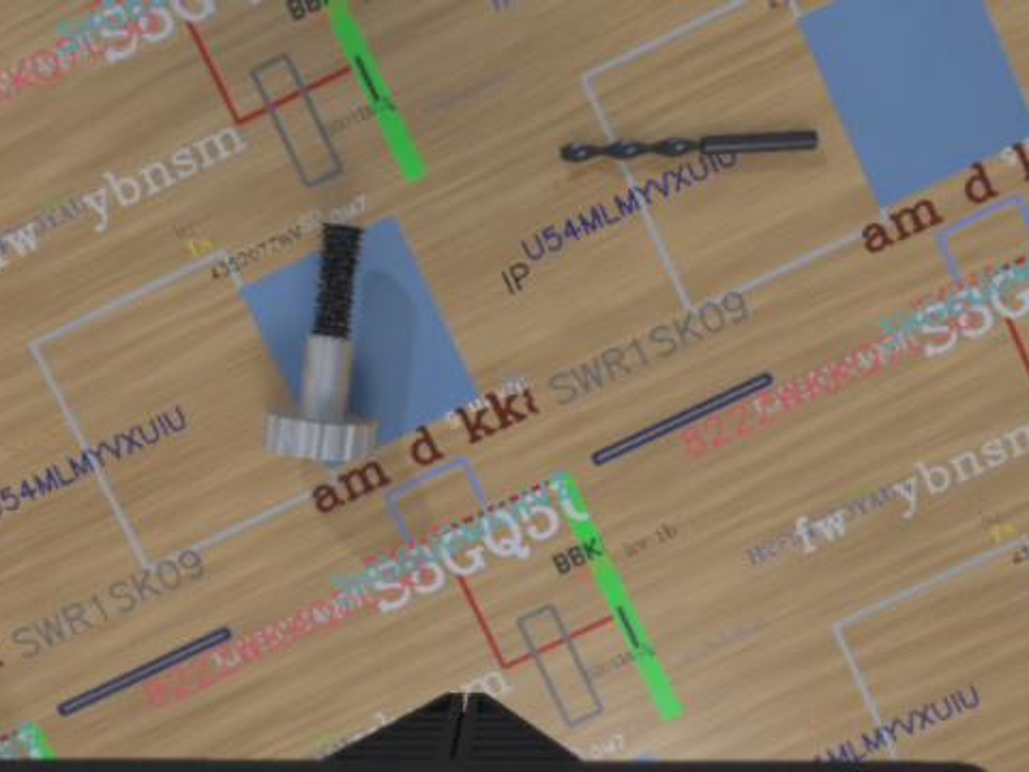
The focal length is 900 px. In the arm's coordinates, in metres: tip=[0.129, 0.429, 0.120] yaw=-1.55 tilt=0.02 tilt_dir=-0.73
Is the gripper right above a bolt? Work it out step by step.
Bolt: pixel (326, 365)
Where the gripper would land: (480, 551)
Gap right in the image: about -0.038 m
Gap up in the image: about 0.053 m
Image right, in the arm's axes = (cos(yaw), sin(yaw)) = (cos(-1.55), sin(-1.55)) = (0.021, -1.000)
Image up, in the arm's axes = (-sin(yaw), cos(yaw)) = (1.000, 0.021)
Move = gap right * image right + gap up * image up = -0.038 * (0.021, -1.000) + 0.053 * (1.000, 0.021) = (0.052, 0.039) m
Goal = tip + move = (0.129, 0.429) + (0.052, 0.039) = (0.181, 0.468) m
Length of the move = sqrt(0.052^2 + 0.039^2) = 0.065 m
Lined up (within 0.02 m)? 0.065 >= 0.02, so no
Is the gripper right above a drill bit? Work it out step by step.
Drill bit: pixel (704, 146)
Where the gripper would land: (480, 551)
Gap right in the image: about 0.059 m
Gap up in the image: about 0.109 m
Image right, in the arm's axes = (cos(yaw), sin(yaw)) = (cos(-1.55), sin(-1.55)) = (0.021, -1.000)
Image up, in the arm's axes = (-sin(yaw), cos(yaw)) = (1.000, 0.021)
Move = gap right * image right + gap up * image up = 0.059 * (0.021, -1.000) + 0.109 * (1.000, 0.021) = (0.110, -0.057) m
Goal = tip + move = (0.129, 0.429) + (0.110, -0.057) = (0.239, 0.372) m
Length of the move = sqrt(0.110^2 + (-0.057)^2) = 0.124 m
Lined up (within 0.02 m)? 0.124 >= 0.02, so no
